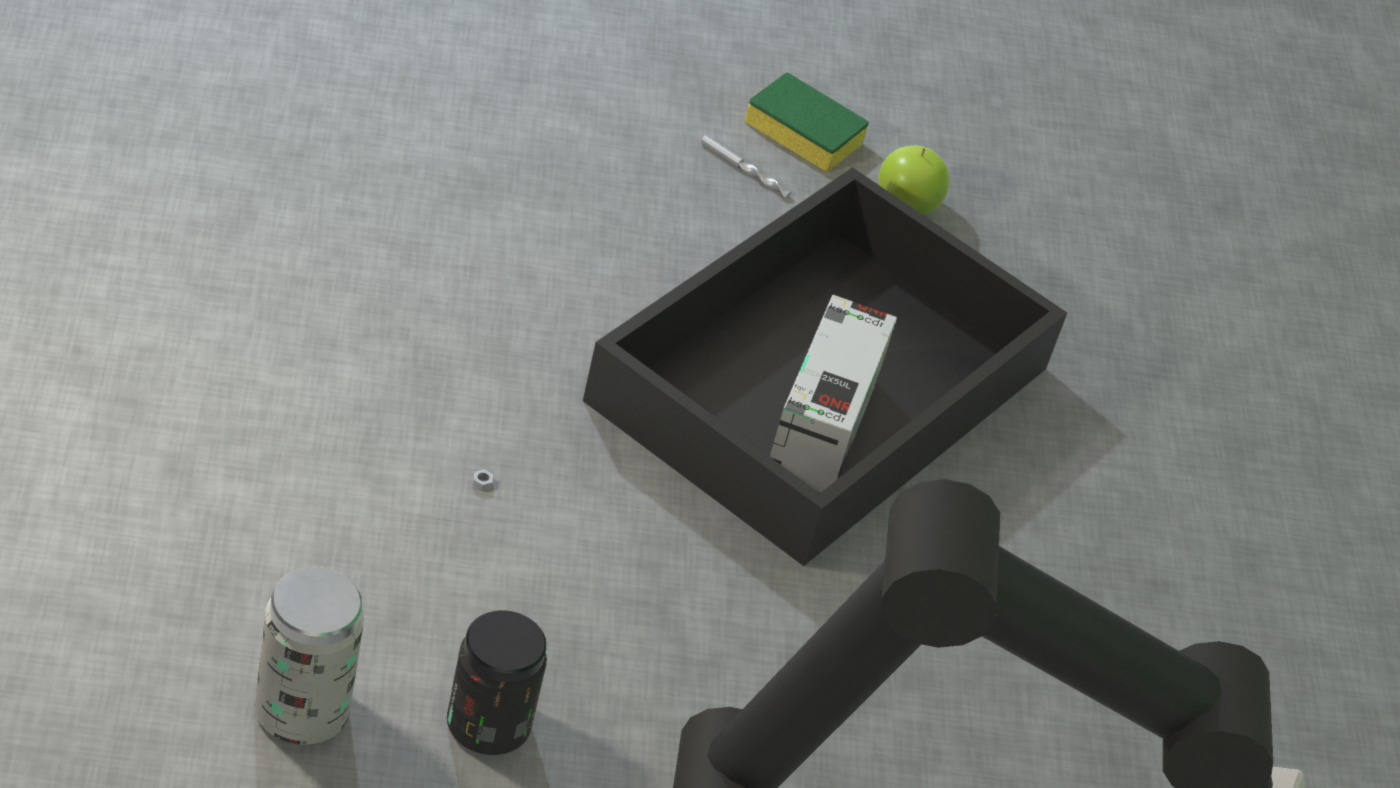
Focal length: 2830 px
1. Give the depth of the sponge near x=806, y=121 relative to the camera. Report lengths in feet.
9.3 feet
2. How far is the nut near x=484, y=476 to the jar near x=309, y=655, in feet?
1.2 feet
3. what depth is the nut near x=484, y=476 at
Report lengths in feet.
8.1 feet
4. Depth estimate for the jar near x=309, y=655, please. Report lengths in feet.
7.0 feet
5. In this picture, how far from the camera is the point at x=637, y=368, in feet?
8.2 feet
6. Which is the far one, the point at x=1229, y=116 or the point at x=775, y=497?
The point at x=1229, y=116
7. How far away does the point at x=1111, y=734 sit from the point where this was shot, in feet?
7.8 feet
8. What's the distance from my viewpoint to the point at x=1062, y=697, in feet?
7.9 feet
